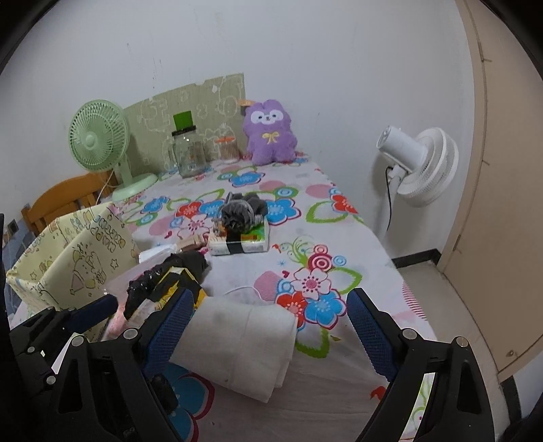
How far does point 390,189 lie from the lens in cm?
59.1

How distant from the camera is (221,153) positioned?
1.924 ft

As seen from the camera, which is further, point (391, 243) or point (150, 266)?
point (391, 243)

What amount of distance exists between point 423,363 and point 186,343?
0.514 ft

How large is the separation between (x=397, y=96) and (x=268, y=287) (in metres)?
0.81

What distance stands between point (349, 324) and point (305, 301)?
0.05 metres

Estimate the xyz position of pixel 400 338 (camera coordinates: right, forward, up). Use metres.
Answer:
(0.052, 0.064, -0.042)

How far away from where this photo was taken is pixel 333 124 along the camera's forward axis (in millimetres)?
615

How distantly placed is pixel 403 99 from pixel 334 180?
0.45 metres

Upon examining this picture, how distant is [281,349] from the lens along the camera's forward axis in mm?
127

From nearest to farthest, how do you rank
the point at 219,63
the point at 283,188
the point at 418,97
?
the point at 283,188
the point at 219,63
the point at 418,97

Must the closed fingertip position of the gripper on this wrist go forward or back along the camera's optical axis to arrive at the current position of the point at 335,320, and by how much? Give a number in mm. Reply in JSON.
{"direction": "forward", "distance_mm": 35}

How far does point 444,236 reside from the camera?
94.6 cm

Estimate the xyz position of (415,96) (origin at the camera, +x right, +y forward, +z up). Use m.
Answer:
(0.567, 0.531, 0.528)

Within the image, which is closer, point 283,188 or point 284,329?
point 284,329

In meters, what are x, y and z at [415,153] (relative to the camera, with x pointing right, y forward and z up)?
(0.440, 0.485, 0.238)

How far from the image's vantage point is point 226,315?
154mm

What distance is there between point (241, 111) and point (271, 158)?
21.7cm

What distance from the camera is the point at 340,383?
0.385ft

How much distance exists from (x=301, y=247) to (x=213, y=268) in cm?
10.7

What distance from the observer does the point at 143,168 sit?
646 mm

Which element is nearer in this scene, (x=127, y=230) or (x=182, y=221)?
(x=127, y=230)

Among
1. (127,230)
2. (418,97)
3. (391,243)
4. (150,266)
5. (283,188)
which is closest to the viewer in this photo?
(150,266)

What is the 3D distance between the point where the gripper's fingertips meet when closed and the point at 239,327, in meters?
0.04

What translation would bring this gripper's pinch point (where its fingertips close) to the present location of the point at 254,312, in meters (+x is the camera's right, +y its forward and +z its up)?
(-0.013, 0.021, -0.024)

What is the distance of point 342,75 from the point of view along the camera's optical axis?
0.52 metres

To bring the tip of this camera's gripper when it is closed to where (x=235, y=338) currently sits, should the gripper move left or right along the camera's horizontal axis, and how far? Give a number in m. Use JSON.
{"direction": "left", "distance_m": 0.026}
